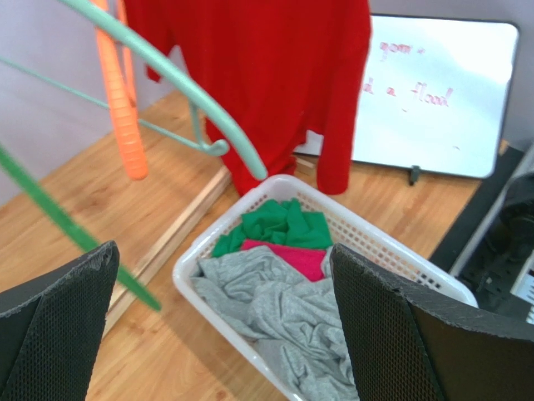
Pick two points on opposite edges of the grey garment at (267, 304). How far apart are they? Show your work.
Real span ≈ 18.0 cm
Opposite edges: (256, 247), (283, 381)
Span in pixels = sqrt((283 - 256)^2 + (381 - 247)^2) = 137 px
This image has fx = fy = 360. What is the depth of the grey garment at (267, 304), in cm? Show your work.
Distance = focal length * real span / span in pixels = 360 * 18.0 / 137 = 47.3 cm
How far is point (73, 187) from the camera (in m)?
0.765
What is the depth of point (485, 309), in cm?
54.3
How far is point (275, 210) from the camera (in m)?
0.552
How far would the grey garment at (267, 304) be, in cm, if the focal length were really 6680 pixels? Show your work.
Distance = focal length * real span / span in pixels = 6680 * 18.0 / 137 = 877.7 cm
